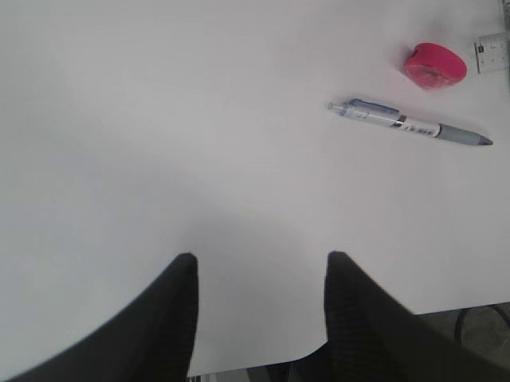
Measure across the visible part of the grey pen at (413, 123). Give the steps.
Actual size ≈ 14.5 cm
Endpoints: (330, 102), (492, 143)
Size in the image = sqrt((492 - 330)^2 + (143 - 102)^2) = 167 px
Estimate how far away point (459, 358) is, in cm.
6.7
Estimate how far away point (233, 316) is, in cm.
30.9
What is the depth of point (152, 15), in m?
0.275
